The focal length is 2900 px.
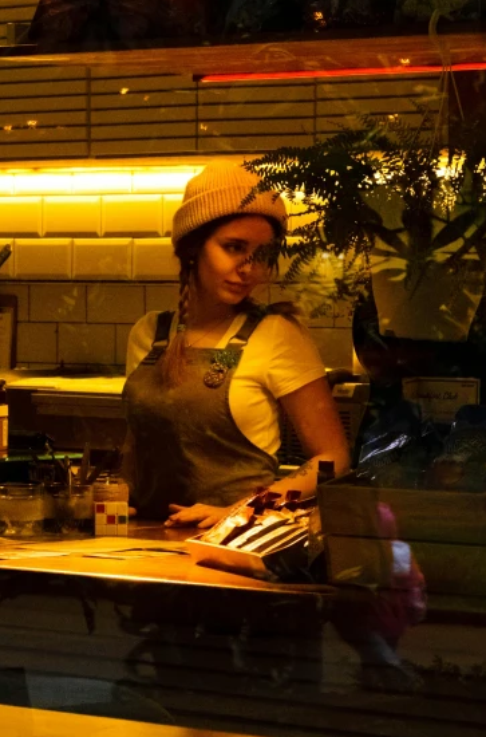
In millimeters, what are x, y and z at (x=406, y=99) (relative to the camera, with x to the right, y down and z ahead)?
(234, -385, 4167)

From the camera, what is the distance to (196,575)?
4.03 m

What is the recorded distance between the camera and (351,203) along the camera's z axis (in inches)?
158

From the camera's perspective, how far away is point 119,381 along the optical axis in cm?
485

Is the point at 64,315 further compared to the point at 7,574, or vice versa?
the point at 64,315

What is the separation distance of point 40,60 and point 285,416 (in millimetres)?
750

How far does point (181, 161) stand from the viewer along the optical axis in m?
5.08

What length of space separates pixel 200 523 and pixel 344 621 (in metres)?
0.59

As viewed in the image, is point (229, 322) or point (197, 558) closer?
point (197, 558)

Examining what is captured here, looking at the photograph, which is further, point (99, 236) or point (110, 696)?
point (99, 236)

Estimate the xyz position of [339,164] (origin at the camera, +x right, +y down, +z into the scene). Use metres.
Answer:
(0.13, -0.28, 4.05)

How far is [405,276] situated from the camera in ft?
13.4

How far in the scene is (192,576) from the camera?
4.03 m

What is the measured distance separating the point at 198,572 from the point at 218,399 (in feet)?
2.67

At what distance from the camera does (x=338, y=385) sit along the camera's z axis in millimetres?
4467

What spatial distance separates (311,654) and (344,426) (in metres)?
0.42

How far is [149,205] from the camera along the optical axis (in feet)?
16.7

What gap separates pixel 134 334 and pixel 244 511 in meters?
0.81

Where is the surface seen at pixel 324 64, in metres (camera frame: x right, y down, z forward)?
(0.12, -0.46, 4.45)

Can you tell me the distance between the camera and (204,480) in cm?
461

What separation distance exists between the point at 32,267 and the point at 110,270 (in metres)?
0.76
